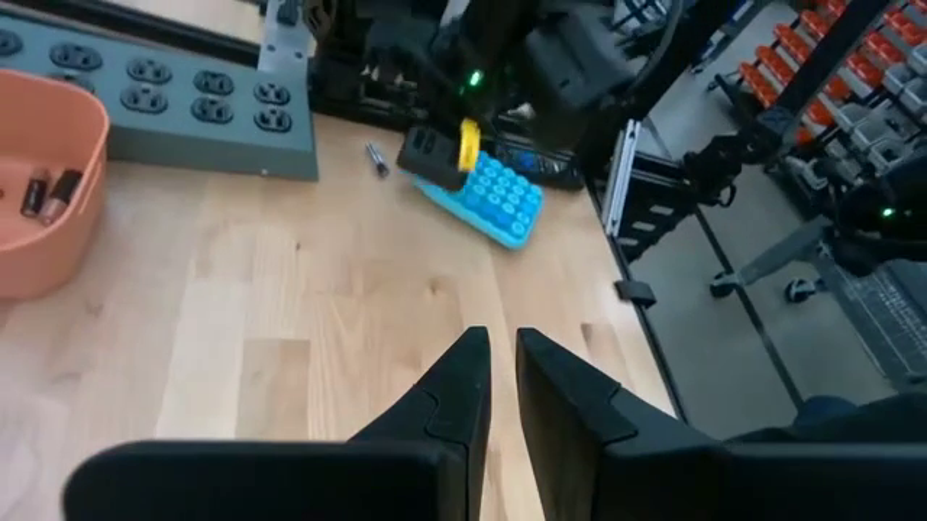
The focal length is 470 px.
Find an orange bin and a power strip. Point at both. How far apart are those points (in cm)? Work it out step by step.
Orange bin: pixel (55, 120), depth: about 33.8 cm
Power strip: pixel (207, 115), depth: about 41.3 cm
Offset in the image plane: about 7.5 cm
Depth offset = 41.3 - 33.8 = 7.5 cm
Distance = sqrt(offset in the image plane^2 + depth offset^2) = sqrt(7.5^2 + 7.5^2) = 10.6 cm
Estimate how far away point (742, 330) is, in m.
2.101
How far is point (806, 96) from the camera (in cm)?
63.2
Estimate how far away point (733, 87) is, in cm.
364.1
